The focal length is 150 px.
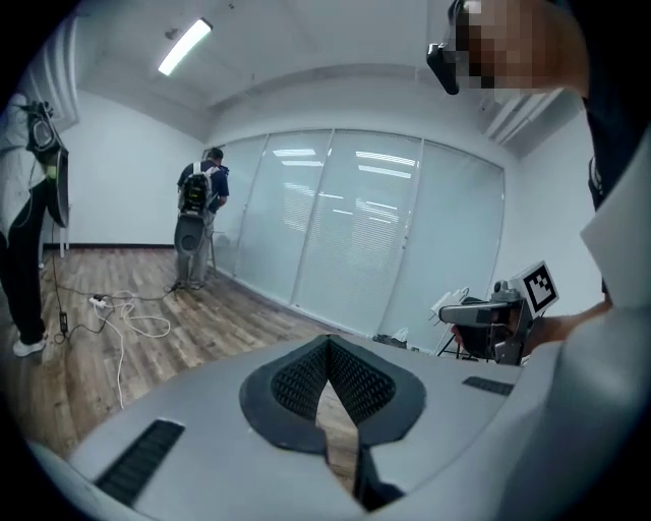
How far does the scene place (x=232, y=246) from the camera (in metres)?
2.250

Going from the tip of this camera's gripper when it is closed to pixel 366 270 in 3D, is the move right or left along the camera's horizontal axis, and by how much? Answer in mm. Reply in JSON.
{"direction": "right", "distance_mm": 429}

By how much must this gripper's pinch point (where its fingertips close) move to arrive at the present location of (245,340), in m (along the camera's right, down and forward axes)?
(-0.702, 0.634, 1.025)

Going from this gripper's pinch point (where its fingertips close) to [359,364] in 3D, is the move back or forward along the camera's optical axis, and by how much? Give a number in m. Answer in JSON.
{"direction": "back", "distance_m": 0.029}

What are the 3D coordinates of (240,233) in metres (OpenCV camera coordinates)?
(-1.341, -0.414, 2.185)

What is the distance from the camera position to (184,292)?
4.684 feet

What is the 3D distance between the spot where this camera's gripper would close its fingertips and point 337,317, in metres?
1.785

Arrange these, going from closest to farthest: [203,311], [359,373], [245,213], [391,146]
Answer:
[359,373] → [203,311] → [391,146] → [245,213]

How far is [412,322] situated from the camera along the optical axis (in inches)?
59.91

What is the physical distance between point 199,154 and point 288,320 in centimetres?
413.6

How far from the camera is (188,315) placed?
1.118m

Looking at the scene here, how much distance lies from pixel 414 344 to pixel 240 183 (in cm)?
336.7

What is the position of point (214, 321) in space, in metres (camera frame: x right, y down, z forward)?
(-1.075, 0.582, 1.215)

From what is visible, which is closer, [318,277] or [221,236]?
[318,277]

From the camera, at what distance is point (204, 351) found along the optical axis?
0.849 meters

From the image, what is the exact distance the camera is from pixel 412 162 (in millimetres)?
1439

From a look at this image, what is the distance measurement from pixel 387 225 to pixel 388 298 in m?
0.798

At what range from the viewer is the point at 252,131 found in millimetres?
2095

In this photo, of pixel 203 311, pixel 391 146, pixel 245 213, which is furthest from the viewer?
pixel 245 213

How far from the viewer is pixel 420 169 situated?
4.667 feet

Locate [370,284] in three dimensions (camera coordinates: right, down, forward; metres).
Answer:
(0.483, 0.268, 1.641)

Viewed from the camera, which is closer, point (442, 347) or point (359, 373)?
point (359, 373)

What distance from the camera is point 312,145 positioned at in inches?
70.03

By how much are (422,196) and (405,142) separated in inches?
28.00

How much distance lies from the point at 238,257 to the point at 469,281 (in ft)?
10.147

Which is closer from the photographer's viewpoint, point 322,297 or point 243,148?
point 322,297

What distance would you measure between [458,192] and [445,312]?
1879 mm
